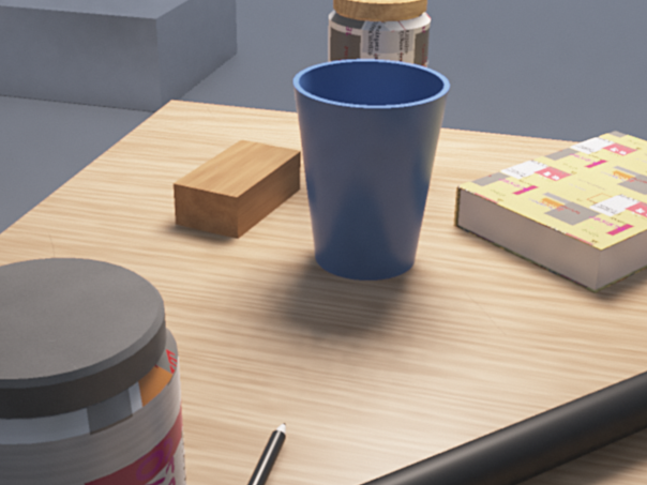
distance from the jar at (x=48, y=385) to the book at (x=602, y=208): 0.43 m
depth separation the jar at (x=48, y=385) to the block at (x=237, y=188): 0.35 m
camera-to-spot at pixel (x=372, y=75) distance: 0.63 m
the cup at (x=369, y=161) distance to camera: 0.56 m
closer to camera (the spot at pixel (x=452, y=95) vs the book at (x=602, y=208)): the book at (x=602, y=208)
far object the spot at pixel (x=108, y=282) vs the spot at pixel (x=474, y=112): the spot at pixel (x=474, y=112)
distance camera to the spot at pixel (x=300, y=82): 0.59 m
